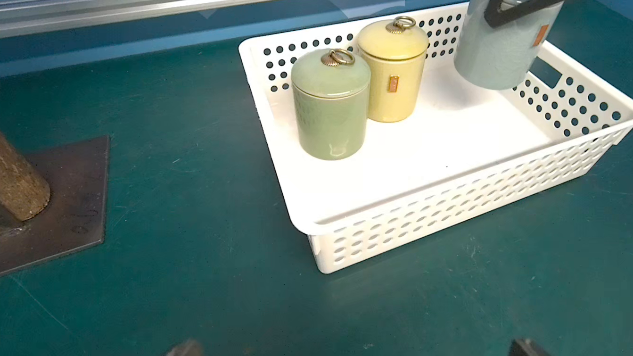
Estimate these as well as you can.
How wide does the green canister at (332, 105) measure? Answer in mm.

72 millimeters, roughly.

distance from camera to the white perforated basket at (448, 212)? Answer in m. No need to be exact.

I'd estimate 0.27 meters.

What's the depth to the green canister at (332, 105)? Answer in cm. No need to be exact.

Around 30 centimeters.

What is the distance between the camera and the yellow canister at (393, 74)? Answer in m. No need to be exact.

Estimated at 0.34 meters.

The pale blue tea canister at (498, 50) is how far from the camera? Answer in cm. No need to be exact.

30 centimeters, roughly.

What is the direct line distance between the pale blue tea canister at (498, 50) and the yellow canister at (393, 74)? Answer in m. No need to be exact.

0.10 meters

